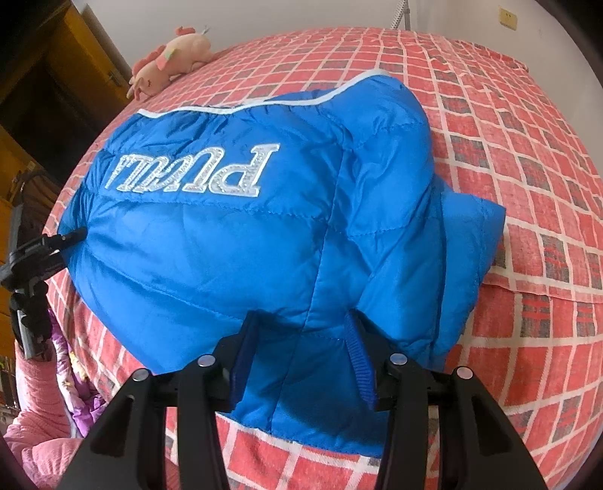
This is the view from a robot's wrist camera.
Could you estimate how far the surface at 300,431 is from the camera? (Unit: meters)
0.097 meters
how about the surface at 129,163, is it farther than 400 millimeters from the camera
no
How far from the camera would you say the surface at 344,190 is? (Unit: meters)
0.138 meters
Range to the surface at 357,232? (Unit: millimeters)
128 millimeters
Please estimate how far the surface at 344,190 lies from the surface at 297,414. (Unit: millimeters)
131 millimeters
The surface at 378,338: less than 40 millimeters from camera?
no
